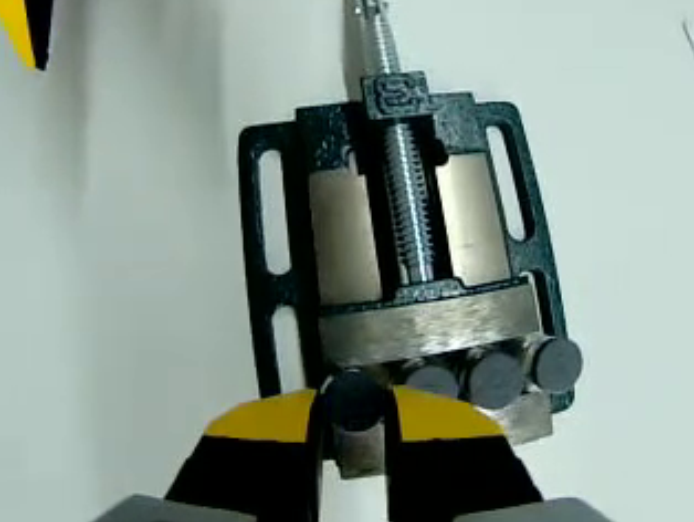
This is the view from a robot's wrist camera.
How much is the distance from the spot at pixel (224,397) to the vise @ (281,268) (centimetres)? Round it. 6 centimetres
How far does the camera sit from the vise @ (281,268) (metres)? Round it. 0.21 metres
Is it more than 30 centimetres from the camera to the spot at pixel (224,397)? nope
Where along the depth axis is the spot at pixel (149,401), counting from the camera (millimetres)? 197 millimetres
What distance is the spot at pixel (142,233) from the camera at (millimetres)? 207 millimetres
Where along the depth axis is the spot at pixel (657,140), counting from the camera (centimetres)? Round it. 22 centimetres
